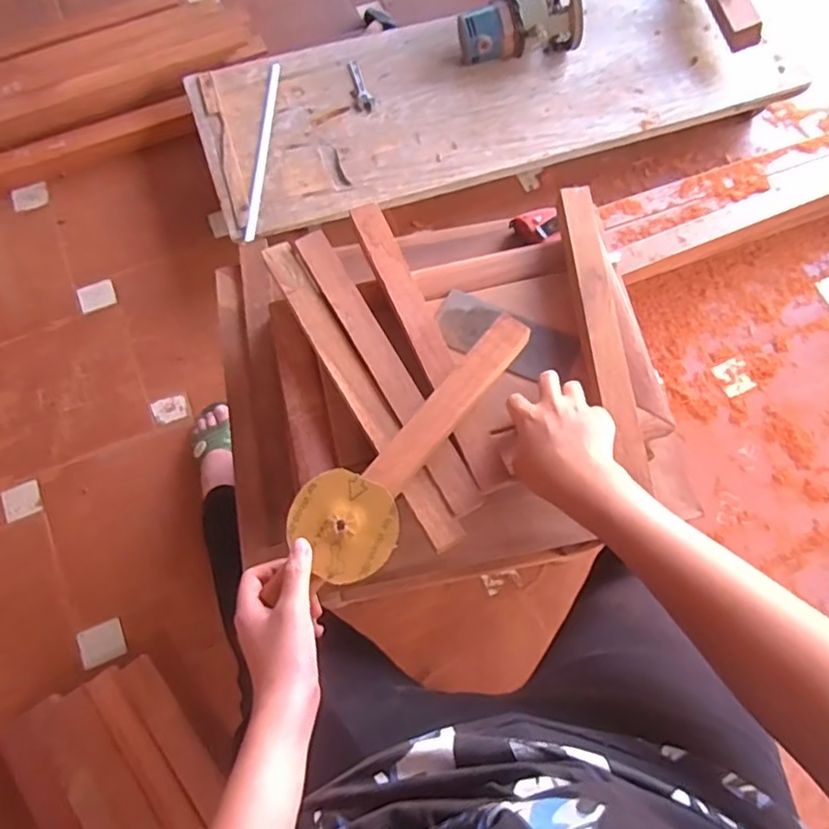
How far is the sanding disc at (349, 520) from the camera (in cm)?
52.4
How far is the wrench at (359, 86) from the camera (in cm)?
132.9
